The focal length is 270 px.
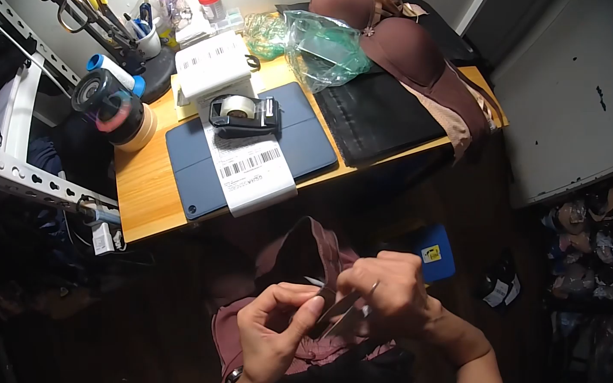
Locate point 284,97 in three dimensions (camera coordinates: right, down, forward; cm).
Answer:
(-3.4, -15.4, 41.2)

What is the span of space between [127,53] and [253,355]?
49.3 cm

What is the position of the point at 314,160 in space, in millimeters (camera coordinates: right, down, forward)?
(11, -46, 386)

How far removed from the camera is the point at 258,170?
376 mm

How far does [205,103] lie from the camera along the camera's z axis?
38.9 cm

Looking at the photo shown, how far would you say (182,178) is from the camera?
374 mm

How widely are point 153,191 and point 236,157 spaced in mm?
147

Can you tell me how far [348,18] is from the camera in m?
0.393

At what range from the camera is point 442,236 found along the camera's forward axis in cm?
60.3

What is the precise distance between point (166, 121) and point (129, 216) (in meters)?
0.180

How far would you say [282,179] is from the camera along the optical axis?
37.7cm

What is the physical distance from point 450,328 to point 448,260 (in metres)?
0.410

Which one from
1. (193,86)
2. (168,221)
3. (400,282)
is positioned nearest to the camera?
(400,282)

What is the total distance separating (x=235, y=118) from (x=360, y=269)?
26.9cm

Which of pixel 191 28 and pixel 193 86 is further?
pixel 191 28

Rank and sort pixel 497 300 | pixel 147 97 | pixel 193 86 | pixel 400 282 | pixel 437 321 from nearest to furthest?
pixel 400 282 < pixel 437 321 < pixel 193 86 < pixel 147 97 < pixel 497 300

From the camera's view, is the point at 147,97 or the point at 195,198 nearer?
the point at 195,198

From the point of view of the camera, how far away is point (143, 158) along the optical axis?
38.7cm

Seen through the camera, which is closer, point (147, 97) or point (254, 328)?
point (254, 328)

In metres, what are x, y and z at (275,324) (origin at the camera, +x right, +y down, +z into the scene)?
(-0.029, 0.131, 0.238)

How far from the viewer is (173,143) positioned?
0.387m

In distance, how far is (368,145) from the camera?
1.291ft

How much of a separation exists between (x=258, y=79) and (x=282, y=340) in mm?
407
